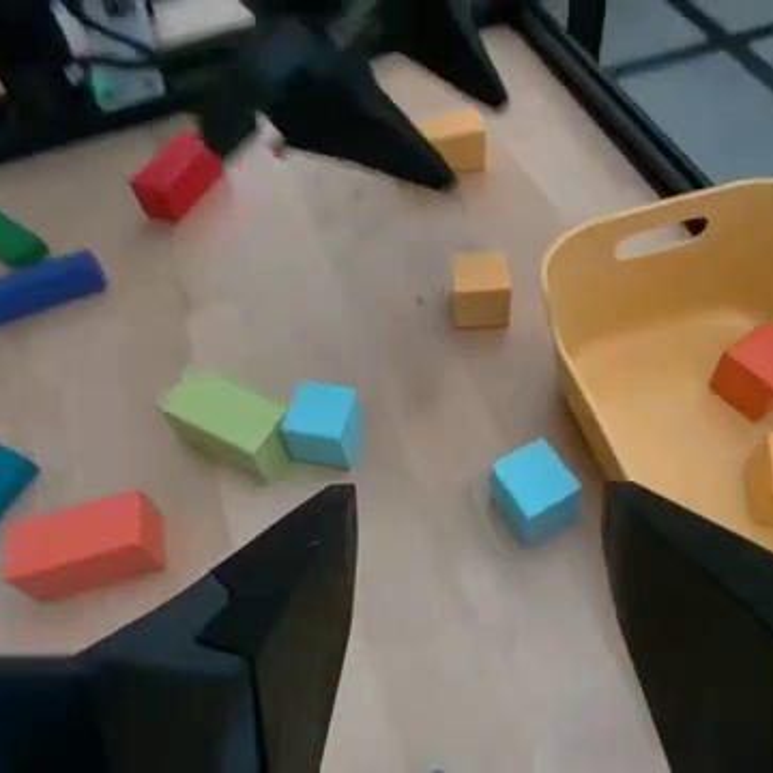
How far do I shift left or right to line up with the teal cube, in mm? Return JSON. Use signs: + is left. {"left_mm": -41}
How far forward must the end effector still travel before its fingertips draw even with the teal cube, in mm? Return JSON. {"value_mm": 169}
